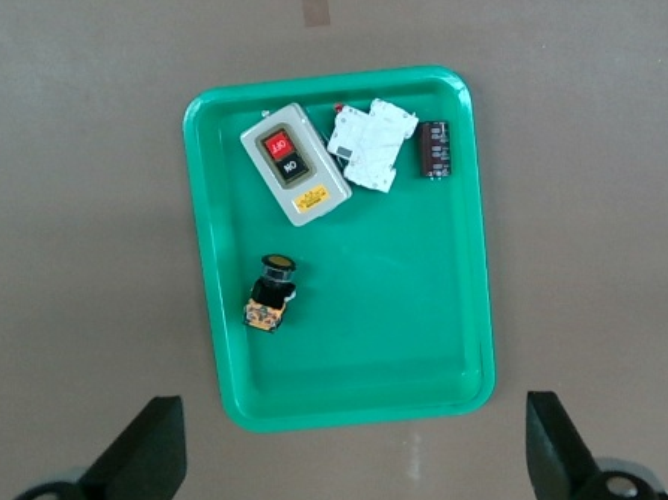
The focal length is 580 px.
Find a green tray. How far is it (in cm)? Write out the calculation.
Position in the image: (362, 344)
Edge pixels: (323, 77), (358, 423)
Size in pixels = √((358 - 323)² + (423 - 77)²) = 348 px
Physical size ≈ 33.1 cm
Depth = focal length · physical size / size in pixels = 580 · 33.1 / 348 = 55.2 cm
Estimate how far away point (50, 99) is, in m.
0.546
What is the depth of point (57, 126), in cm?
54.9
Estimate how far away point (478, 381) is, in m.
0.556
